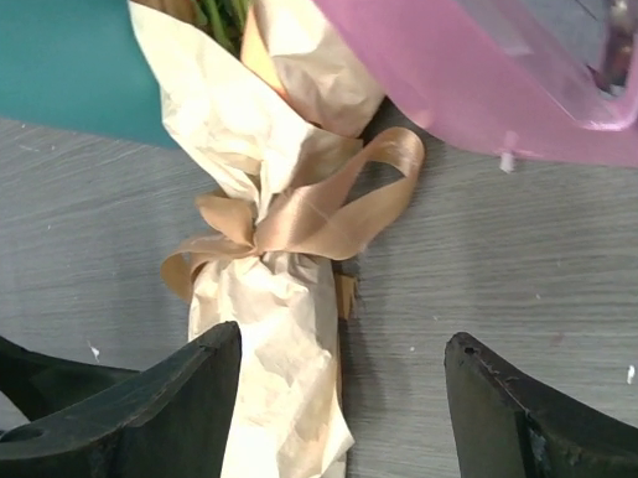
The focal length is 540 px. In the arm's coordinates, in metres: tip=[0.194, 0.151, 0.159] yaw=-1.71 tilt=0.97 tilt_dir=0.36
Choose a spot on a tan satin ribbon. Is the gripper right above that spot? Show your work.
Tan satin ribbon: at (314, 225)
Where the gripper would land: (511, 297)
Offset right in the picture ≈ -0.068 m
Offset up in the picture ≈ 0.035 m
Picture right, in the arm's axes = (cos(yaw), sin(yaw)) = (cos(-1.71), sin(-1.71)) = (-0.139, -0.990)
Picture up, in the arm's axes = (-sin(yaw), cos(yaw)) = (0.990, -0.139)
Move = offset right * picture right + offset up * picture up = -0.068 * (-0.139, -0.990) + 0.035 * (0.990, -0.139) = (0.044, 0.062) m
Goal = tip + move = (0.194, 0.151) + (0.044, 0.062) = (0.238, 0.213) m
Length of the move = sqrt(0.044^2 + 0.062^2) = 0.076 m
Lined up (within 0.02 m)? 0.076 >= 0.02, so no
